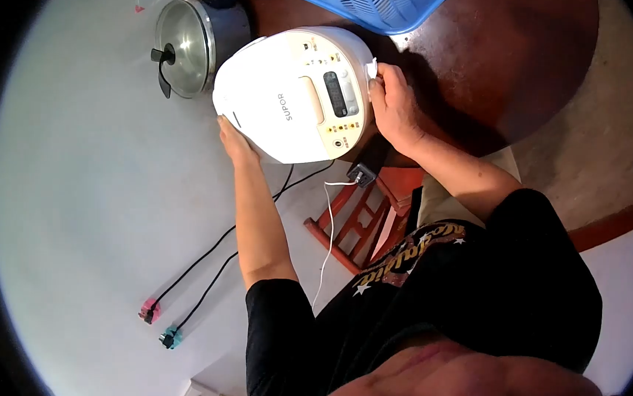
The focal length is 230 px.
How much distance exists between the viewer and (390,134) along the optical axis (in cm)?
29.8

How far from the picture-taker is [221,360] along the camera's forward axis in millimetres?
480

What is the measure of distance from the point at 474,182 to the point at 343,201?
544 millimetres

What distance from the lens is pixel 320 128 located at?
343mm

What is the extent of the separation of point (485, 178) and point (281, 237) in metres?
0.343

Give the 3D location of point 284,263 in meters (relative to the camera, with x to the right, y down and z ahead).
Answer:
(-0.056, 0.111, 0.375)

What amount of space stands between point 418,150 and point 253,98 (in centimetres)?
27.8

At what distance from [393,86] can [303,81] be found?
127mm

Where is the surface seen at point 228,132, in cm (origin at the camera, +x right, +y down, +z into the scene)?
(-17.5, -12.6, 41.3)

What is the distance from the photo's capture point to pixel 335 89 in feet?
0.961

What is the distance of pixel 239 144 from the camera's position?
0.414 metres

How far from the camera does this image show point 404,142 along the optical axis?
29.5 cm

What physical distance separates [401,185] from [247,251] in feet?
2.620

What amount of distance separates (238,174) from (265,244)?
13.8cm

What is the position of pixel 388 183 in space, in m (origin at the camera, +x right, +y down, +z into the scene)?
(0.319, -0.064, 0.978)

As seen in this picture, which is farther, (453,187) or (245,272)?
(245,272)

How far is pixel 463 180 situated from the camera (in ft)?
0.887

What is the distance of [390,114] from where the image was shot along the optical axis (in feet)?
0.919

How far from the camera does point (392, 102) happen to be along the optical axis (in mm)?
274
